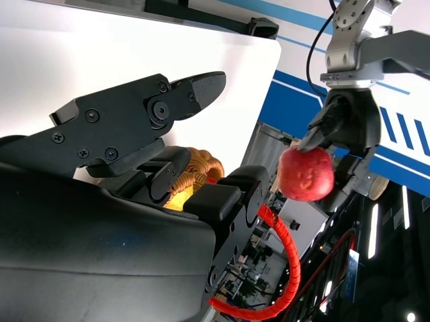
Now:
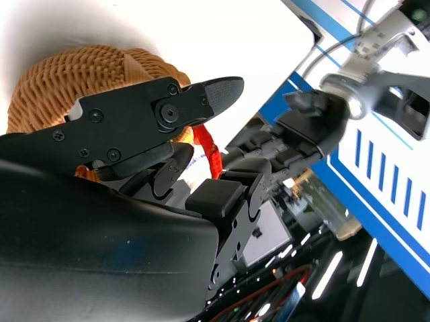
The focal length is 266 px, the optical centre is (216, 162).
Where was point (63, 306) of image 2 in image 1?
on the gripper
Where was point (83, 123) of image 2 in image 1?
on the gripper
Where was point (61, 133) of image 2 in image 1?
on the gripper
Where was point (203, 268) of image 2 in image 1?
on the gripper
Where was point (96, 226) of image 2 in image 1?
on the gripper
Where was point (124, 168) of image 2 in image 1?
on the gripper
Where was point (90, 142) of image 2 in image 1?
on the gripper
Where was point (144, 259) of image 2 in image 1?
on the gripper
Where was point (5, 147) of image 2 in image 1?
on the gripper
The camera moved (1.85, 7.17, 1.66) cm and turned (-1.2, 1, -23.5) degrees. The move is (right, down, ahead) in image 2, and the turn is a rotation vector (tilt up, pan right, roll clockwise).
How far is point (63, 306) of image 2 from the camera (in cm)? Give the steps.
In image 1: it moves with the camera, so can't triangulate
Depth ≈ 5.3 cm
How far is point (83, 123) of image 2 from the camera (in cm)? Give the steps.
In image 1: it moves with the camera, so can't triangulate
Depth ≈ 6.9 cm
